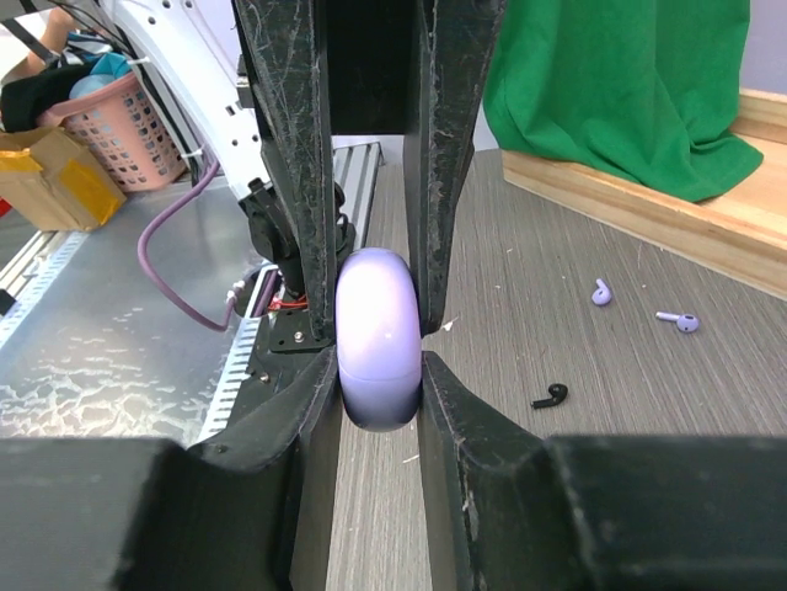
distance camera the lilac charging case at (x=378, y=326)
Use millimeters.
Somewhere near 110 millimeters.

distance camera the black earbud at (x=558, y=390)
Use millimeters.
Somewhere near 392 millimeters.

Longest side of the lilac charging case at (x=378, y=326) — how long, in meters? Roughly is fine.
It measures roughly 0.04 meters.

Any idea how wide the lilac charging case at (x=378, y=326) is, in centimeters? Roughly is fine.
I'd say 2 centimeters.

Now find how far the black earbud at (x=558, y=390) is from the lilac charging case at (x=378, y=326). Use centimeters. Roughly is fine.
~32 centimeters

